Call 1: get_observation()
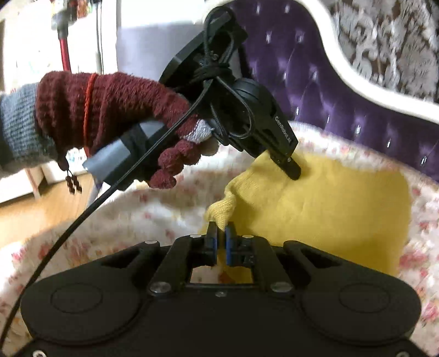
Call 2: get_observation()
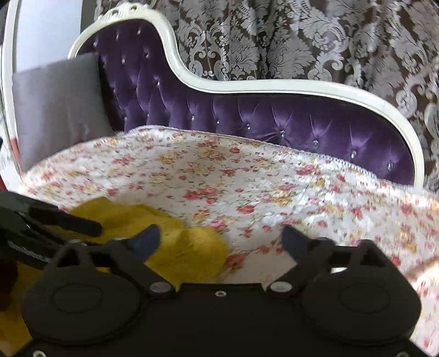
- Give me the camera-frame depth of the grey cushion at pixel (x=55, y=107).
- roughly 46.1 cm
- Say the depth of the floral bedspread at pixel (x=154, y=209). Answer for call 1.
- roughly 20.0 cm
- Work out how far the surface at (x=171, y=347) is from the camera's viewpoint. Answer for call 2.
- roughly 3.5 cm
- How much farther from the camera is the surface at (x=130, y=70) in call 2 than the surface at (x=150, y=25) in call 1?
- 21.6 cm
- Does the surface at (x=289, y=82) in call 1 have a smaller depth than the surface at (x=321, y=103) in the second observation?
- no
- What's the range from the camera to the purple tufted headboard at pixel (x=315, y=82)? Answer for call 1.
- roughly 48.0 cm
